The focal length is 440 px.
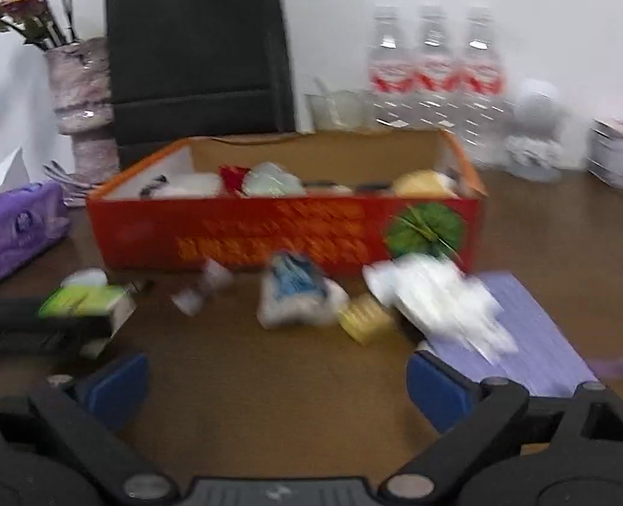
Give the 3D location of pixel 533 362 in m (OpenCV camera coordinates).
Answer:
(0.120, 0.059, 0.216)

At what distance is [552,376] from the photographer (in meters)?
0.203

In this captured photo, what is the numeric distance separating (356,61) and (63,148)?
58.4 cm

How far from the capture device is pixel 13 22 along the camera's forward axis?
52.7 centimetres

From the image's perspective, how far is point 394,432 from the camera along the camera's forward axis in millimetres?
205

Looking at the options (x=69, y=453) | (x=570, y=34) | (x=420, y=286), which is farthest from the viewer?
(x=570, y=34)

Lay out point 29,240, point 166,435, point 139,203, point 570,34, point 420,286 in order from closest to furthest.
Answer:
point 166,435 → point 420,286 → point 139,203 → point 29,240 → point 570,34

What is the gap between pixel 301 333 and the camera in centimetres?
28.3

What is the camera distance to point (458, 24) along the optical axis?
518 millimetres

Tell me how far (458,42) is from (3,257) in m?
0.591

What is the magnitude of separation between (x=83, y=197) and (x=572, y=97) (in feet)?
2.327

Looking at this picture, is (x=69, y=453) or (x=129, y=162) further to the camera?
(x=129, y=162)

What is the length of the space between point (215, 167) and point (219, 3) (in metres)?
0.212

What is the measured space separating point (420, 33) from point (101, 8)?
52.0 centimetres

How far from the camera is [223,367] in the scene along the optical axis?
10.13 inches

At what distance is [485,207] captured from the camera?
1.477 feet

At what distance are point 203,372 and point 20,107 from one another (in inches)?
32.58

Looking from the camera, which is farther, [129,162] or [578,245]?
[129,162]

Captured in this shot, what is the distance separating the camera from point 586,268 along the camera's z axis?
1.060 feet

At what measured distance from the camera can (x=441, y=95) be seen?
0.529 metres

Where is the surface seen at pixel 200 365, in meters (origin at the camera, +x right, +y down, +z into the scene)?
(-0.066, 0.068, 0.259)

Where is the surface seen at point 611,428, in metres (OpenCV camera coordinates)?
(0.062, 0.036, 0.072)

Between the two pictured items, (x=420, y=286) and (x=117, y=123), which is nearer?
(x=420, y=286)
